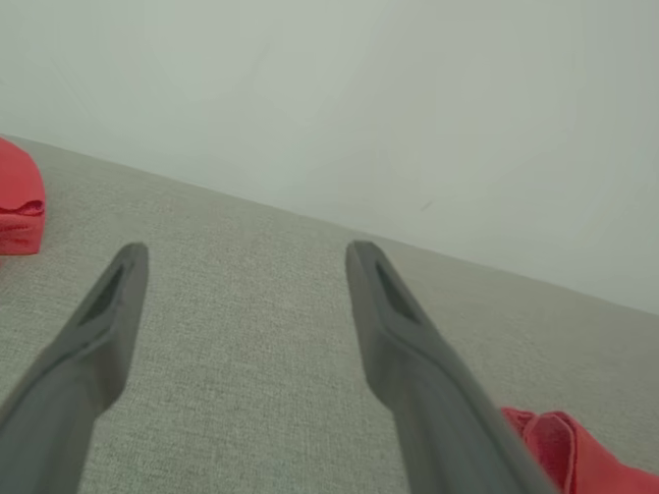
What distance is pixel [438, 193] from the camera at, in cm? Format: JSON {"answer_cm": 68.2}
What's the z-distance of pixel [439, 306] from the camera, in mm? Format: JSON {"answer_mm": 409}
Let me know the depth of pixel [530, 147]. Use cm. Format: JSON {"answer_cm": 67.2}
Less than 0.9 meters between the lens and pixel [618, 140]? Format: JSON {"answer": true}
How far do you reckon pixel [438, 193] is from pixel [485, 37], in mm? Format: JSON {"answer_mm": 193}
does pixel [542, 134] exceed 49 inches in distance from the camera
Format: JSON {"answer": false}
